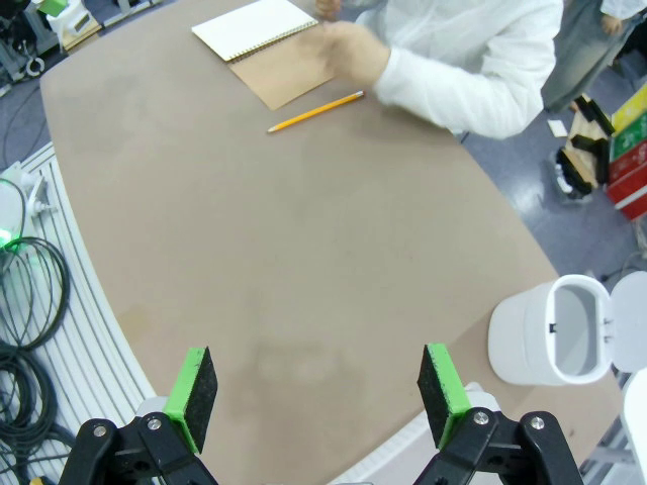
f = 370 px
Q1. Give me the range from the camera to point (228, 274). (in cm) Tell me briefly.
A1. Approximately 47.3 cm.

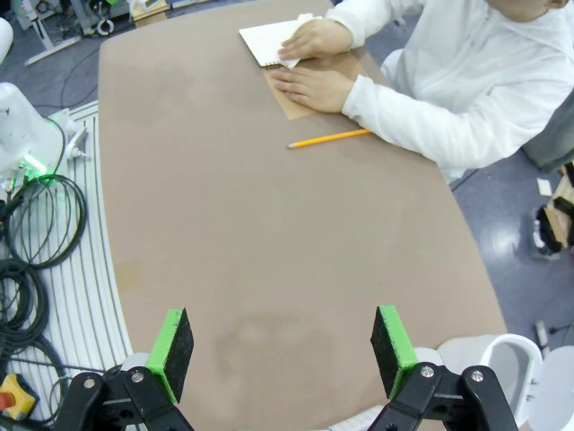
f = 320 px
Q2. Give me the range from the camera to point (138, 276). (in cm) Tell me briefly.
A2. Approximately 46.1 cm.

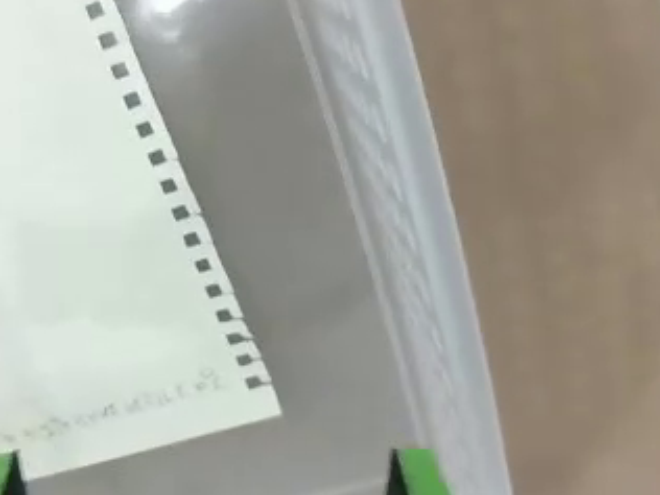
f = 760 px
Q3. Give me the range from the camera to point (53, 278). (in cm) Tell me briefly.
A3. Approximately 20.8 cm.

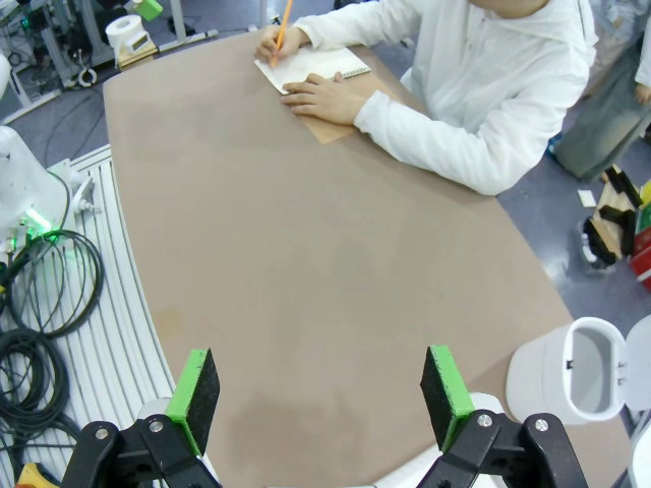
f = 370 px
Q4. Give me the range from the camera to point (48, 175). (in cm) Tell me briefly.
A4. Approximately 61.9 cm.

